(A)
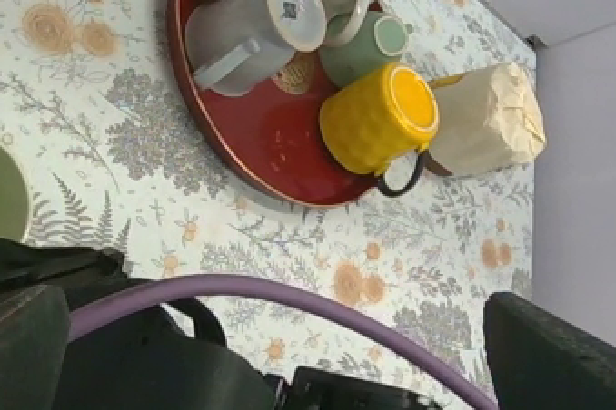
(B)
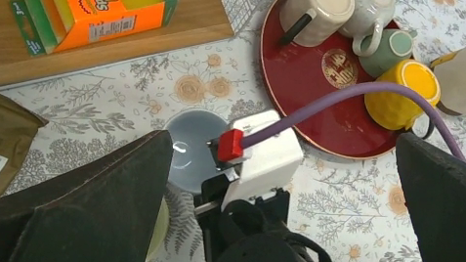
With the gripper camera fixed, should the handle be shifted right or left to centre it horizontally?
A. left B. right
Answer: A.
